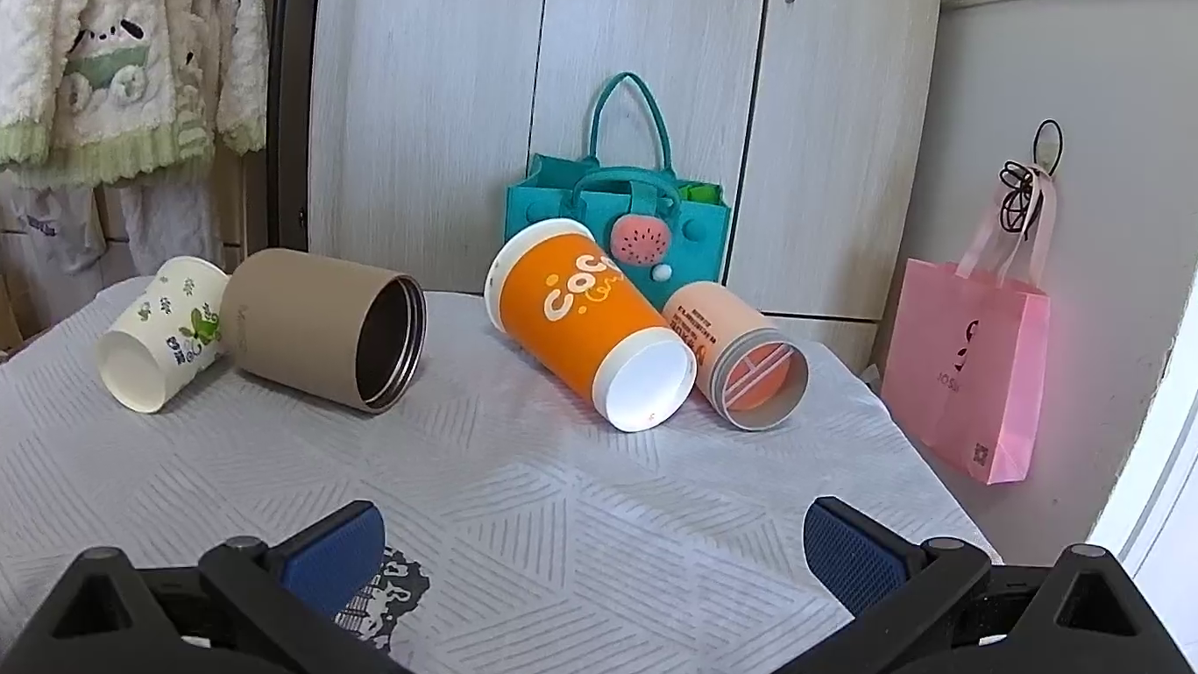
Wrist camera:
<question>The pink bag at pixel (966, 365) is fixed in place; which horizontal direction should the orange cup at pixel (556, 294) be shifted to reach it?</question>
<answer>right</answer>
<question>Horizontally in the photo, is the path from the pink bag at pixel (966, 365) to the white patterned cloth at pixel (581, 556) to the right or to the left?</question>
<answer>left</answer>
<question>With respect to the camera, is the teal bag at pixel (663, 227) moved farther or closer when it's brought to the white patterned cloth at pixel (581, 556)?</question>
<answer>closer</answer>
